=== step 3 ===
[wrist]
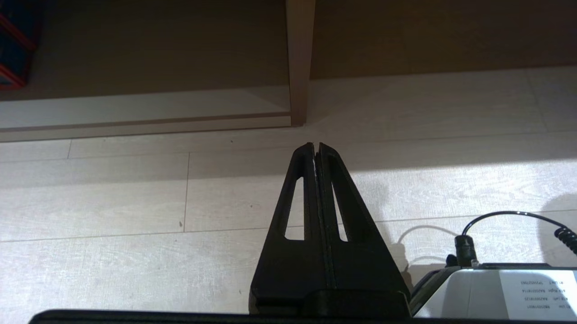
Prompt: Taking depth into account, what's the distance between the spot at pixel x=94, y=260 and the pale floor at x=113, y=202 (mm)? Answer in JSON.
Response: {"result_mm": 131}

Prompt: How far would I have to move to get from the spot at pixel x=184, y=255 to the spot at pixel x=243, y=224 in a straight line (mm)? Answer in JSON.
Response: {"result_mm": 145}

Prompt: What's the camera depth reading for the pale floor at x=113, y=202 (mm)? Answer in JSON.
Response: {"result_mm": 687}

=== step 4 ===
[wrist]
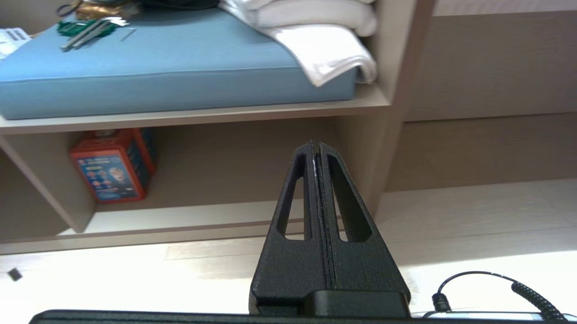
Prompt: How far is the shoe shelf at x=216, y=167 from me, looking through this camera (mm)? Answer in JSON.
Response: {"result_mm": 977}

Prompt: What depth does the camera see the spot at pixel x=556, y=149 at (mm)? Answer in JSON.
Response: {"result_mm": 1129}

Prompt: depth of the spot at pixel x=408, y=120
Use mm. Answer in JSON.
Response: {"result_mm": 1254}

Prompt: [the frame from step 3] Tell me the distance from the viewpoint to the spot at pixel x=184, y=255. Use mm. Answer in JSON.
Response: {"result_mm": 645}

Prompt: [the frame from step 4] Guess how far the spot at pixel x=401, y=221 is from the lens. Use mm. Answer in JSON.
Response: {"result_mm": 905}

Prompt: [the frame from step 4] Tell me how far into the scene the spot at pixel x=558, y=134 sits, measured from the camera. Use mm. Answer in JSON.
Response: {"result_mm": 1196}

